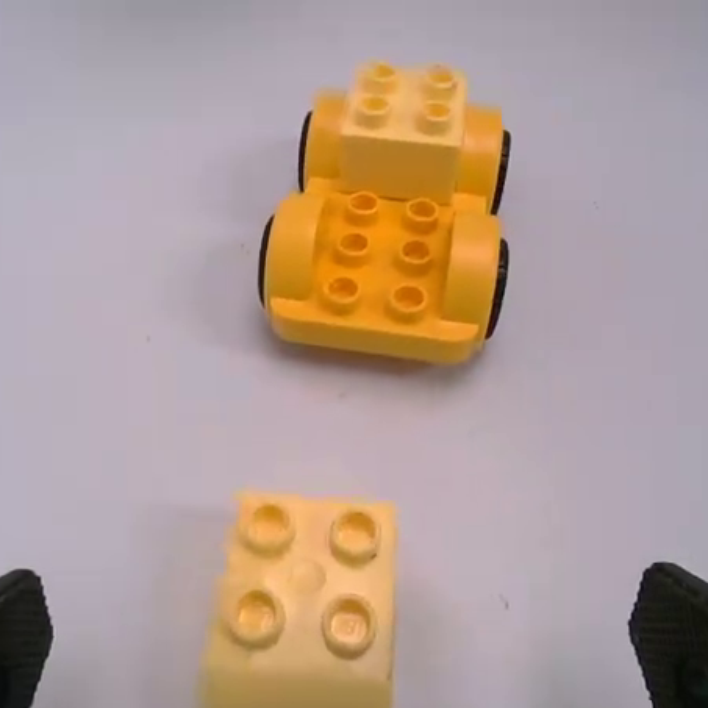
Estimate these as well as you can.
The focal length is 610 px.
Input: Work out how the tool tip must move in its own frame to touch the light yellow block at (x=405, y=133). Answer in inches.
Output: right by 0.6; up by 2.4; forward by 3.9
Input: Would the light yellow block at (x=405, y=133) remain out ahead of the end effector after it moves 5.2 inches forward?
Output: No
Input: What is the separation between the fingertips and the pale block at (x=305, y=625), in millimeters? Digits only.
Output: 11
